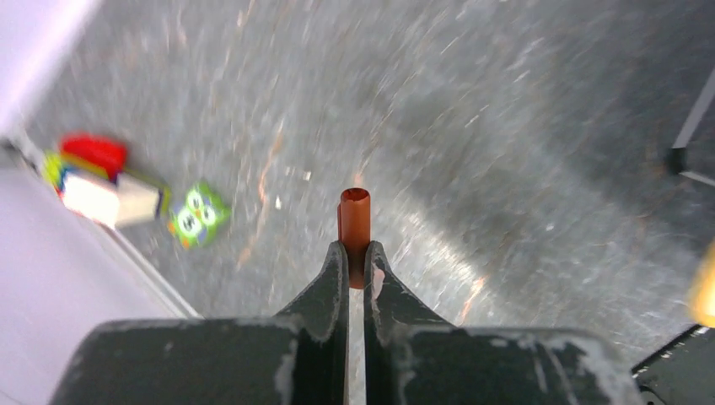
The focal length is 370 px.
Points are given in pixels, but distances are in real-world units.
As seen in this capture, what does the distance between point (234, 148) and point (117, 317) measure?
0.270 meters

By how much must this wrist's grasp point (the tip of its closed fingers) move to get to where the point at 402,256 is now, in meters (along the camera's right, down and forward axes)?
(0.044, 0.038, 0.246)

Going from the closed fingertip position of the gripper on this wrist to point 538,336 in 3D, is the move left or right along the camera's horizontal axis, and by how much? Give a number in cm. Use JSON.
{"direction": "right", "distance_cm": 1.8}

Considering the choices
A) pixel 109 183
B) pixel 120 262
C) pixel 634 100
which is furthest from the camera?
pixel 120 262

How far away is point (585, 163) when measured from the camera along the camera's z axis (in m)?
0.347

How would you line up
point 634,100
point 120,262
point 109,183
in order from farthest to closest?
point 120,262
point 109,183
point 634,100

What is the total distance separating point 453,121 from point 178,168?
0.321 meters

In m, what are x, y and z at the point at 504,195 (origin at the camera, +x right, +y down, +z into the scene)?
(0.142, -0.008, 0.365)

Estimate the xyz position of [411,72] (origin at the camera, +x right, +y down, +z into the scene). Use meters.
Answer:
(0.049, -0.131, 0.367)

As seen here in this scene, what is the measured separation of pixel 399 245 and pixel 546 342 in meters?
0.363

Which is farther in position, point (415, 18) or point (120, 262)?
point (120, 262)

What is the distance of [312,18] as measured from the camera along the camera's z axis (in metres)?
0.379

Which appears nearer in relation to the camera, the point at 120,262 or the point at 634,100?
the point at 634,100

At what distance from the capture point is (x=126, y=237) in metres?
0.464

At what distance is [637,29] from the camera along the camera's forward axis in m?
0.323

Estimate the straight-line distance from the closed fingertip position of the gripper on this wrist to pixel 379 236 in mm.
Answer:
249

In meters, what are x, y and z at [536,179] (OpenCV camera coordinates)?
(0.171, -0.024, 0.357)

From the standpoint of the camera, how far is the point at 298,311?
0.082 metres

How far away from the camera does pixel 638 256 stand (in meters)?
0.349

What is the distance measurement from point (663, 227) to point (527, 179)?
0.430 ft

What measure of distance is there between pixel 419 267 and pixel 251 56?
29.2 cm

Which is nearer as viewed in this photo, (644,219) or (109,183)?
(644,219)

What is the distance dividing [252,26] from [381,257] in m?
0.363

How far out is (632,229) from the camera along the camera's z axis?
34.7cm

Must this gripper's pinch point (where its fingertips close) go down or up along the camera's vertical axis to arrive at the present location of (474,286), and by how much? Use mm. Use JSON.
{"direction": "down", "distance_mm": 69}

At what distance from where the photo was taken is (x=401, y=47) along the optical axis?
365mm

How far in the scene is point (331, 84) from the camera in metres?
0.384
